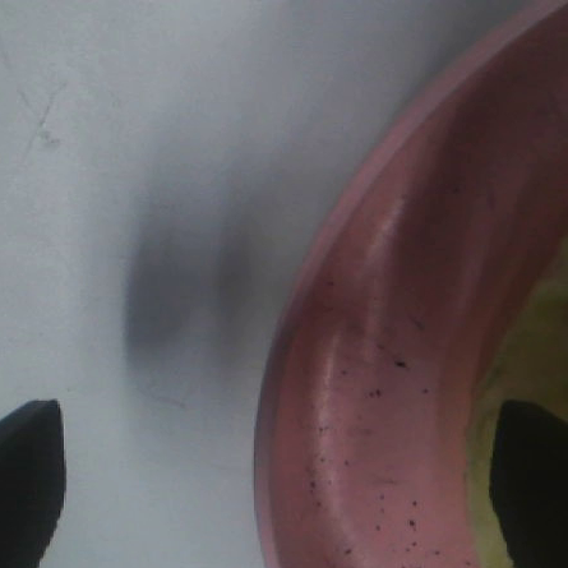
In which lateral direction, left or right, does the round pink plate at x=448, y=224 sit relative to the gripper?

That's right.

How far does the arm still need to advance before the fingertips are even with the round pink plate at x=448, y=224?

Around 3.2 cm forward.

